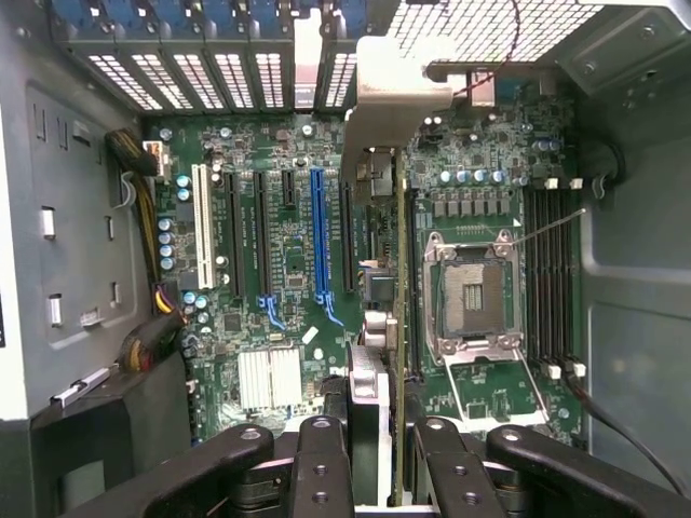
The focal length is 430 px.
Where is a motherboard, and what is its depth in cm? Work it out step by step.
Pixel: (276, 264)
Endpoints: (176, 295), (577, 261)
Span in pixels = √((577 - 176)² + (295 - 261)²) = 402 px
Actual span ≈ 30.9 cm
Depth = focal length · actual span / span in pixels = 430 · 30.9 / 402 = 33.1 cm
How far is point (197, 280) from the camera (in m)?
0.30
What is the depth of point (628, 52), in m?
0.24
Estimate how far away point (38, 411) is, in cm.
16.8
